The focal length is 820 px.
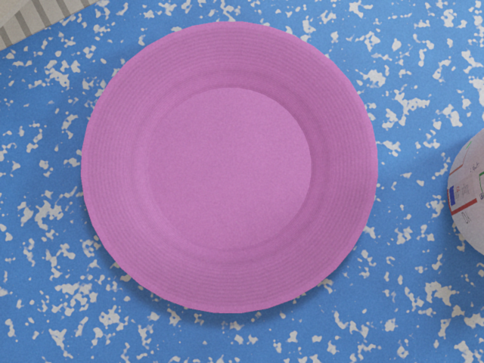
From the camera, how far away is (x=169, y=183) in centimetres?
45.3

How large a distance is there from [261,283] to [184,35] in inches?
5.61

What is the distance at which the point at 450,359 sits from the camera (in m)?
0.439

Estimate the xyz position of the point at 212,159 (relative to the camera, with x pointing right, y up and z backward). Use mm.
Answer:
(-17, 12, -455)

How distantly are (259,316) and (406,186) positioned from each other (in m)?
0.108

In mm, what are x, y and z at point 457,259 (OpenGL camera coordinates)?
(118, -43, -448)

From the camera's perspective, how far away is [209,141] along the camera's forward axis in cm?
45.7

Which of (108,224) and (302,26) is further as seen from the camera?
(302,26)

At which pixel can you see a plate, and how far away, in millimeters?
(229, 167), 454 millimeters

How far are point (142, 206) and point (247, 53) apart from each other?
4.05 inches

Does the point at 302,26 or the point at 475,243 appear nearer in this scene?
the point at 475,243

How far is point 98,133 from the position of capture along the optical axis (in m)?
0.448

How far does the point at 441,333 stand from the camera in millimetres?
441

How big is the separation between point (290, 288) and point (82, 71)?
0.170m

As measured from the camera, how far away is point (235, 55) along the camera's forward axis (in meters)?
0.457

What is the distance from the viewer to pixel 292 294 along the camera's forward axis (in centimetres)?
43.1

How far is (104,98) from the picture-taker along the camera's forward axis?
45.1cm
